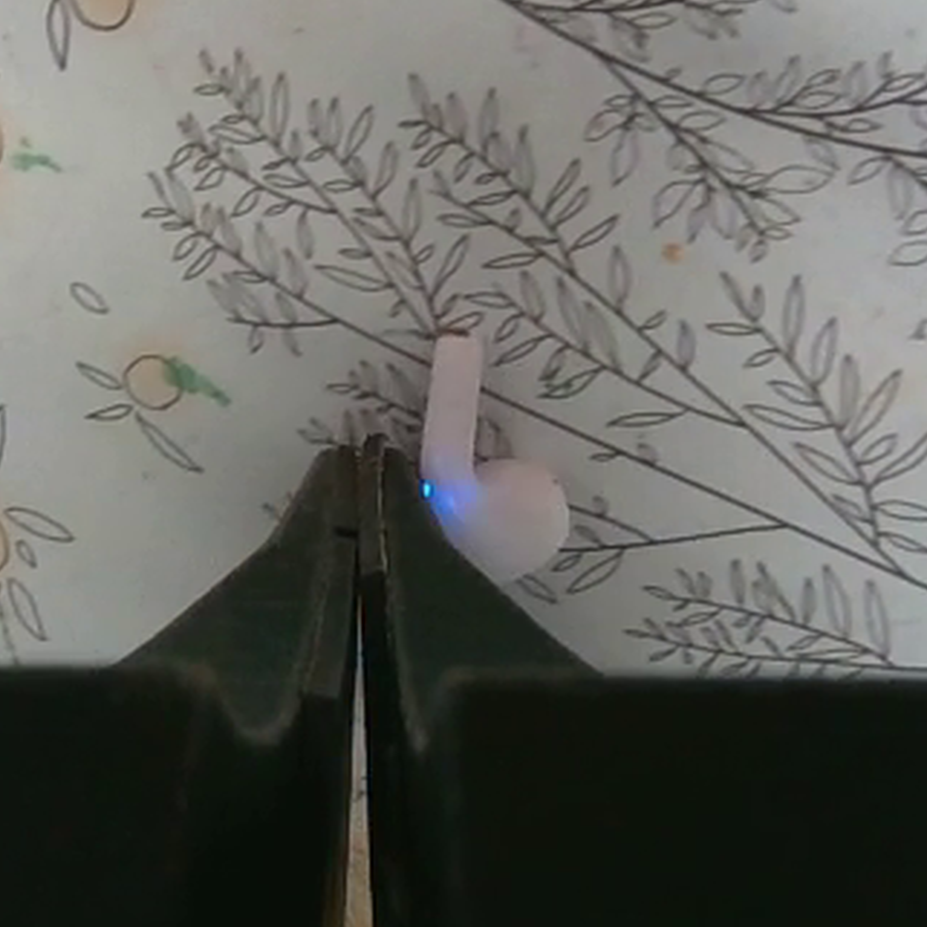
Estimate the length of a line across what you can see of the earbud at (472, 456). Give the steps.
Physical size ≈ 2.8 cm
Opposite edges: (431, 382), (534, 566)
Size in the image = √((534 - 431)² + (566 - 382)²) = 211 px
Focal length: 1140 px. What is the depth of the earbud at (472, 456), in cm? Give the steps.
Distance from the camera = focal length × physical size / size in the image = 1140 × 2.8 / 211 = 15.1 cm
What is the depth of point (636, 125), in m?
0.134
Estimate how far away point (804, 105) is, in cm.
12.9
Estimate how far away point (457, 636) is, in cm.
8.5
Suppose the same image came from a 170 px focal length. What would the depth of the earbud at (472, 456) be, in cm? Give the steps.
Distance from the camera = focal length × physical size / size in the image = 170 × 2.8 / 211 = 2.3 cm
